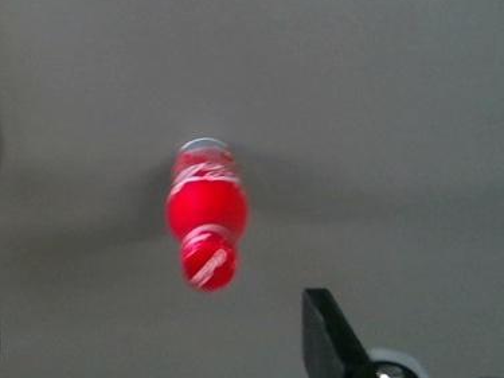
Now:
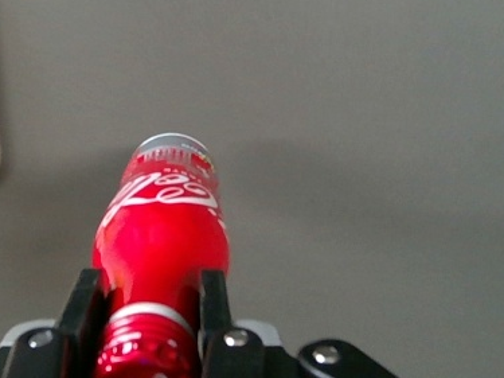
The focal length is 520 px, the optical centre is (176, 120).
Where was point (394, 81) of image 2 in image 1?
[347, 59]
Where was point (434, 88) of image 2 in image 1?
[384, 63]
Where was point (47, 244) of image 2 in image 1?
[39, 226]
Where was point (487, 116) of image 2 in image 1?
[433, 86]
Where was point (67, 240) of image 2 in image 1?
[57, 222]
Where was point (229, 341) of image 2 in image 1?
on the gripper
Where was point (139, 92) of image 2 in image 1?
[114, 82]
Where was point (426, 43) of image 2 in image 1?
[374, 23]
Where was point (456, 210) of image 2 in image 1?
[410, 174]
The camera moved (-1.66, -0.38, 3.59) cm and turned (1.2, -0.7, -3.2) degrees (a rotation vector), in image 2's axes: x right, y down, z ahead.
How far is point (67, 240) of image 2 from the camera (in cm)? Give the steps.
Same point in image 1: (57, 222)
Lens distortion: small
Corrected for the turn = (57, 222) rotated by (-1.2, 0.7, 3.2) degrees = (57, 226)
Shift in y = 226 - 240 = -14 px
Pixels from centre = 226 - 120 = 106 px
Depth = (focal length * move down - pixels from centre * move ahead) / shift = (520 * (-0.38) - 106 * 3.59) / (-14) = (-197.6 - 380.54) / (-14) = -578.14 / (-14) = 41.3 cm
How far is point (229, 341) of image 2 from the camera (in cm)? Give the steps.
Same point in image 1: it moves with the camera, so can't triangulate
Depth by eye ≈ 10.7 cm
